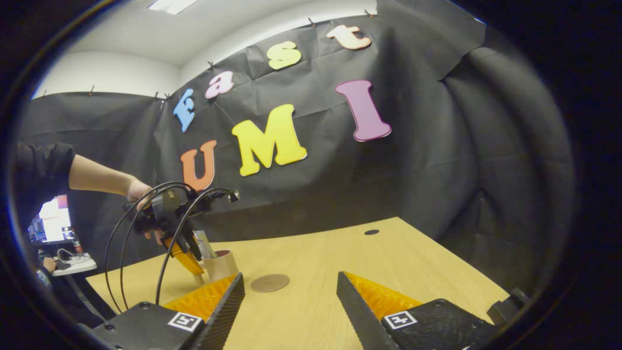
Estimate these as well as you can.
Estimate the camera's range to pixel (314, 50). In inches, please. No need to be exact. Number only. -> 33
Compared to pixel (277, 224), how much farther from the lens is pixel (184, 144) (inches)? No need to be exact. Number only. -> 10
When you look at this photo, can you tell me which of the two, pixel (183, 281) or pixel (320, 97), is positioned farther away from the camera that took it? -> pixel (320, 97)
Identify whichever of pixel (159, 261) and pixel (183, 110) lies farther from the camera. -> pixel (183, 110)
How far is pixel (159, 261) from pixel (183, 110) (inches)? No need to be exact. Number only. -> 47
